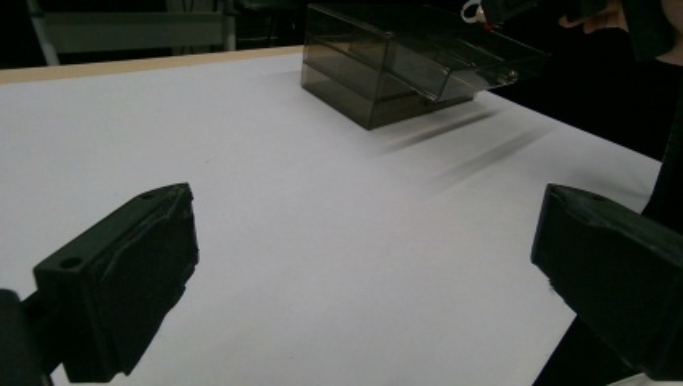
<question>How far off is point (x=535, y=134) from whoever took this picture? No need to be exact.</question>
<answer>About 48 centimeters from the camera.</answer>
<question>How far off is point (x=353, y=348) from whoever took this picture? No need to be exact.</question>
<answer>About 19 centimeters from the camera.</answer>
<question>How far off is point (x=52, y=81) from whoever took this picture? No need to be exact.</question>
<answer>About 38 centimeters from the camera.</answer>
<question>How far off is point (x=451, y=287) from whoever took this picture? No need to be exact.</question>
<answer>About 24 centimeters from the camera.</answer>
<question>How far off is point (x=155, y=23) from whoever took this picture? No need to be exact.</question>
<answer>About 148 centimeters from the camera.</answer>
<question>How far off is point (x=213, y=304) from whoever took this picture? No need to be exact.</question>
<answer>About 20 centimeters from the camera.</answer>
